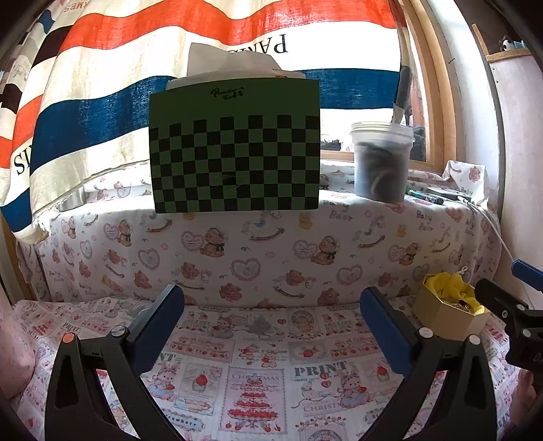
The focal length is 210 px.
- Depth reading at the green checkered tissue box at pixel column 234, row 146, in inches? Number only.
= 7.1
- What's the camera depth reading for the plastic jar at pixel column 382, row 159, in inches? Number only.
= 8.9
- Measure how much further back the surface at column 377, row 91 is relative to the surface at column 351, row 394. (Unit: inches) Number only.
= 3.5
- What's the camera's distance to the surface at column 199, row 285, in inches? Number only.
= 10.0
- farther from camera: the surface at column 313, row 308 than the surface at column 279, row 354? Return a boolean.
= True
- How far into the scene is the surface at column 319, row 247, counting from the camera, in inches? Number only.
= 9.4
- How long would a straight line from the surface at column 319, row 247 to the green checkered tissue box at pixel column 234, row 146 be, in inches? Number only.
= 5.7
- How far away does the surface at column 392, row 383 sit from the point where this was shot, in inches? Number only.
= 5.1
